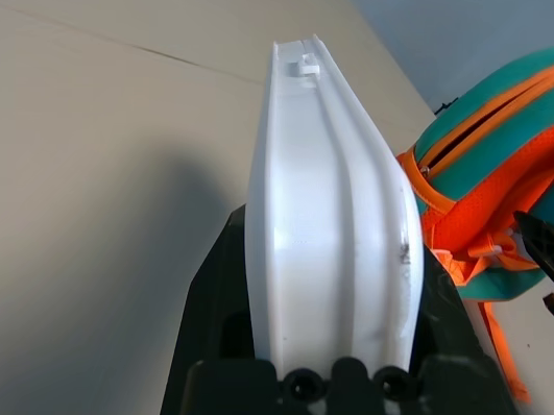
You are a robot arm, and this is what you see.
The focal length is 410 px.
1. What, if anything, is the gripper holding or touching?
The gripper appears to be touching a glossy white, curved plastic object.
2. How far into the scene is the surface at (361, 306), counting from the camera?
7.4 cm.
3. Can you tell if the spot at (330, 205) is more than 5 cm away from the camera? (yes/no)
Yes.
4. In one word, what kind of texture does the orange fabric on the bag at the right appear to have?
Mesh
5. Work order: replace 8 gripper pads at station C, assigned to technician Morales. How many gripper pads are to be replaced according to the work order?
8 gripper pads
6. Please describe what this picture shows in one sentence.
A glossy white, curved object stands upright in front of a black gripper, with a teal and orange bag to the right on a pale surface.
